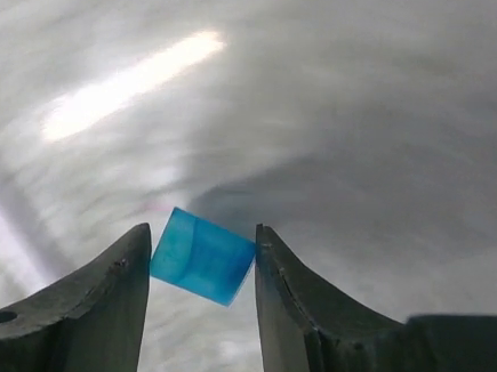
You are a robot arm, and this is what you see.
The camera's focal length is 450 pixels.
* **the blue cap at (200, 257) width (centimeters):** 3
